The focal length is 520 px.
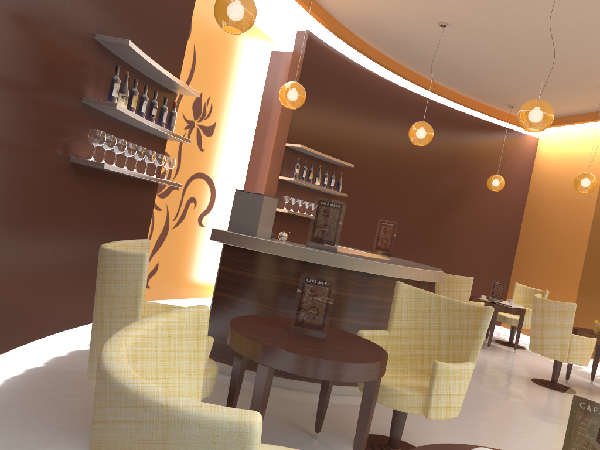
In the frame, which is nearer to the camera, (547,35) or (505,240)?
(547,35)

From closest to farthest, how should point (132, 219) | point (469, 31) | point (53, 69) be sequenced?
point (53, 69), point (132, 219), point (469, 31)

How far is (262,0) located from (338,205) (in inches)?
139

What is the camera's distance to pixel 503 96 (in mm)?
8621

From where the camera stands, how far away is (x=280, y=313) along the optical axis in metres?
3.97

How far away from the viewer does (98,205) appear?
4108mm

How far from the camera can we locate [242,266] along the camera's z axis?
13.2ft

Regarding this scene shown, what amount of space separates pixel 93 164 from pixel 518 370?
5.62 metres

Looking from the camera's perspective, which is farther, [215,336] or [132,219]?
[132,219]

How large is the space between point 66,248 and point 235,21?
6.63ft

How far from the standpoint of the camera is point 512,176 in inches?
388

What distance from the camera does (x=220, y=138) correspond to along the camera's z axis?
22.5 feet

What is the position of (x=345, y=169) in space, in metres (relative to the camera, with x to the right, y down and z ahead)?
(0.70, -0.85, 7.95)

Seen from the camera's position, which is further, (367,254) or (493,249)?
(493,249)

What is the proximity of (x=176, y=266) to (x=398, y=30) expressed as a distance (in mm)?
4191

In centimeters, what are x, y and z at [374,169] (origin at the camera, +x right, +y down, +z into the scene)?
(119, -90, 836)

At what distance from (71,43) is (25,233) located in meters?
1.24

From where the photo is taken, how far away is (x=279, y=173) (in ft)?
22.6

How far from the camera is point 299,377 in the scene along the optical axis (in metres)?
3.98

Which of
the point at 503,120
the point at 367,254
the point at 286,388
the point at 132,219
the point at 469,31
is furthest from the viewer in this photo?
the point at 503,120

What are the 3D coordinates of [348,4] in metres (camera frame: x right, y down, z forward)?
(0.60, -2.68, 6.34)

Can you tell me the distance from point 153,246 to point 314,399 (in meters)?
3.09

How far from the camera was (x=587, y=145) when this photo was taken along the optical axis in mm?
8968
